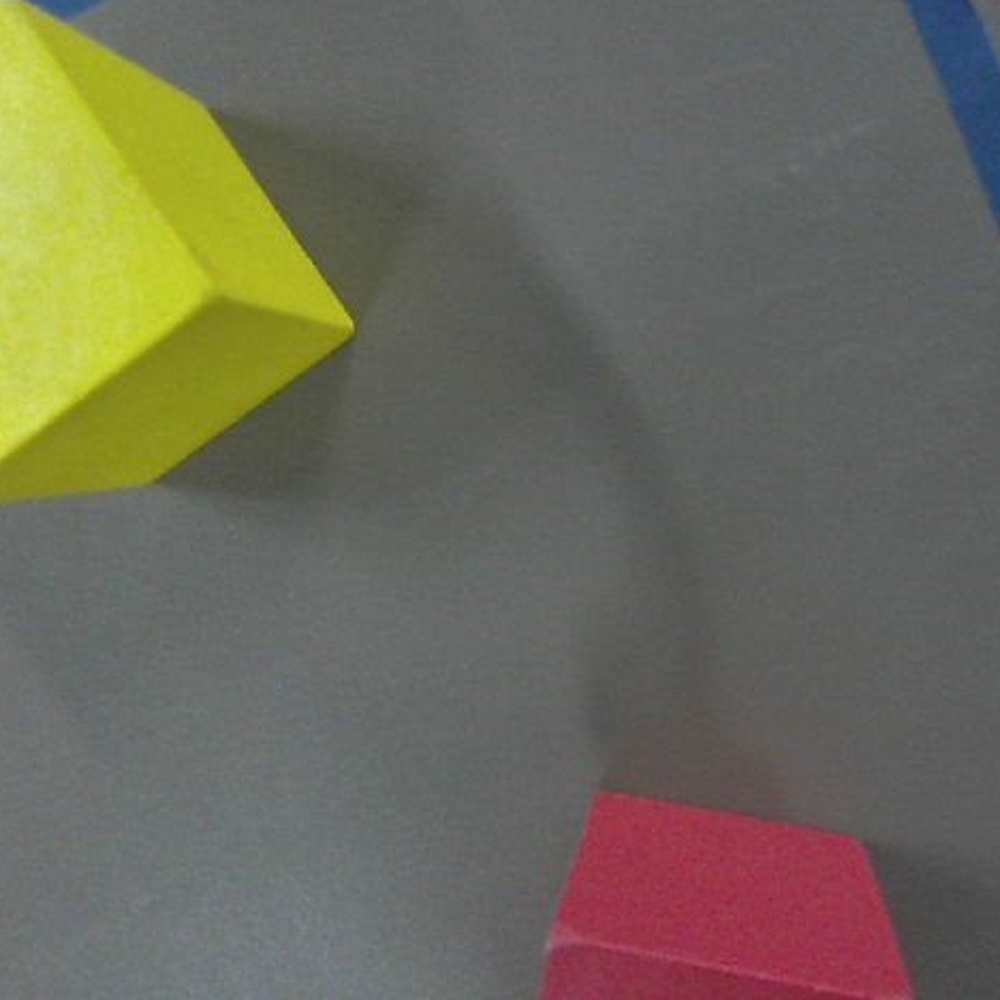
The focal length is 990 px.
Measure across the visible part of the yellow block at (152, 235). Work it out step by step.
True span ≈ 6.6 cm
Endpoints: (152, 75), (152, 479)
Span in the image = 479 − 75 = 404 px
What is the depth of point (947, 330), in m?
0.17
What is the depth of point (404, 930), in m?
0.19
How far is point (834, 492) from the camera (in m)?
0.17
